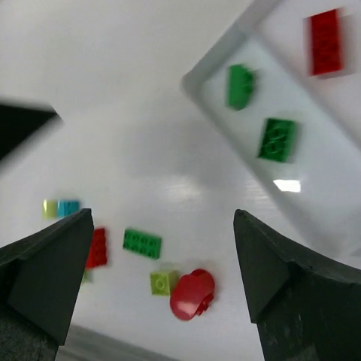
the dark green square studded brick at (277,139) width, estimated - 1.3 inches.
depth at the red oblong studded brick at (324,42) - 11.7 inches.
